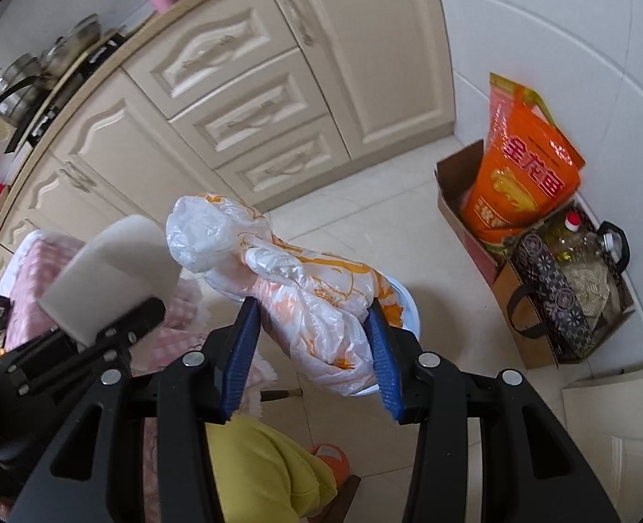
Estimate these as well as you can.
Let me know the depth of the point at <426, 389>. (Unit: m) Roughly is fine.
0.07 meters from the camera.
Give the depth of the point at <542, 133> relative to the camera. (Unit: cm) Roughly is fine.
Estimated at 41 centimeters.
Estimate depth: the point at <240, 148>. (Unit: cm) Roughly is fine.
Roughly 79 centimeters.
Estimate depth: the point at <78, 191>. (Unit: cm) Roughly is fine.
It's about 72 centimeters away.
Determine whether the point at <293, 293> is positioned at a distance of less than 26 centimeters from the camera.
yes
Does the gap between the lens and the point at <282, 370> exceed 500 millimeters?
yes
